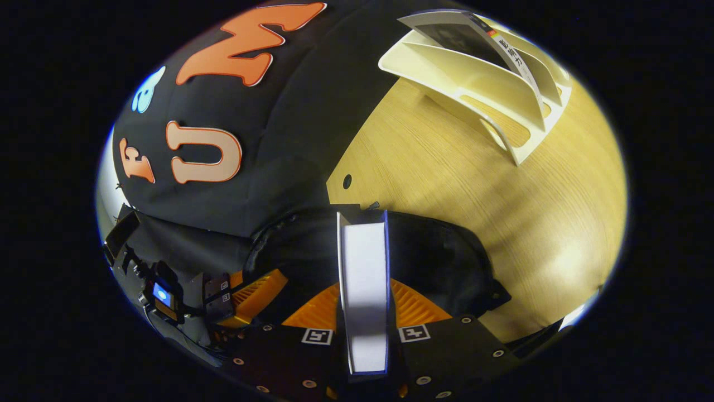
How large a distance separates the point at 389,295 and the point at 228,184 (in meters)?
0.728

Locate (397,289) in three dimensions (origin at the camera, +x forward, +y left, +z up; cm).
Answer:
(12.2, -3.0, -7.2)

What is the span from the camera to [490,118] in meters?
0.114

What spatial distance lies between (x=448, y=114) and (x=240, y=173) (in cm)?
69.2

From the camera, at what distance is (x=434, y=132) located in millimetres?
336

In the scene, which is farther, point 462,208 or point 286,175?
point 286,175

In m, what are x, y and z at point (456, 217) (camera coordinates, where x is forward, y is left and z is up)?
(0.284, -0.172, -0.022)

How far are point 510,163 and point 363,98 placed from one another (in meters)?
0.478

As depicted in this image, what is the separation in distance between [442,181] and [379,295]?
276 mm

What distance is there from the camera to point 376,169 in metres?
0.502

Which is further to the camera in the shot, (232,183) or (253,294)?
(232,183)

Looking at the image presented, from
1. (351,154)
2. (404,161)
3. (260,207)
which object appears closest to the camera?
(404,161)

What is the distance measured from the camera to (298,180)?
733 millimetres

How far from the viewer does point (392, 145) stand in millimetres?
449

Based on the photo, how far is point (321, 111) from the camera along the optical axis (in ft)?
1.569

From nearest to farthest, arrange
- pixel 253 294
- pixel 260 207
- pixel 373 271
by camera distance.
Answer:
pixel 373 271
pixel 253 294
pixel 260 207

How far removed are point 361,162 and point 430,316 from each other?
55.0cm

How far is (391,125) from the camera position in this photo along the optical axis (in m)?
0.459

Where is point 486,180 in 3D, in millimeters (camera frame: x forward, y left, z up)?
(239, -209, 48)

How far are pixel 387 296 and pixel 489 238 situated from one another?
0.709ft

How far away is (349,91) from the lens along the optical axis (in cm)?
44.2

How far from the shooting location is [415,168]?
37.7 cm
